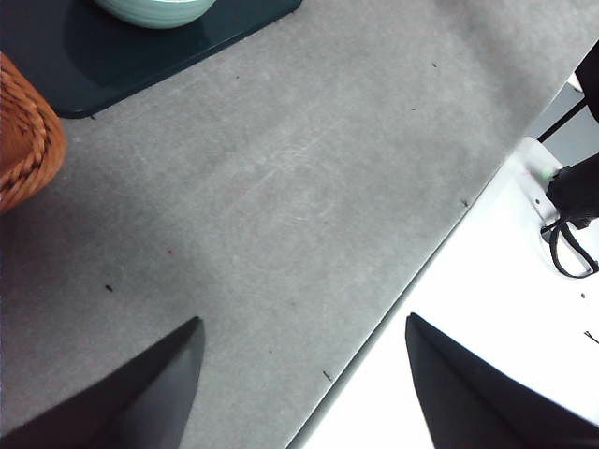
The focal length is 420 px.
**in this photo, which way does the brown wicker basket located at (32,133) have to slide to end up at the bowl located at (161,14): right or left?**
Right.

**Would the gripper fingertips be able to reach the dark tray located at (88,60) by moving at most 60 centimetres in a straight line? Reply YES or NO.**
YES.

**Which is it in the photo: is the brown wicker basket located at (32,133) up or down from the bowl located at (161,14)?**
Down.

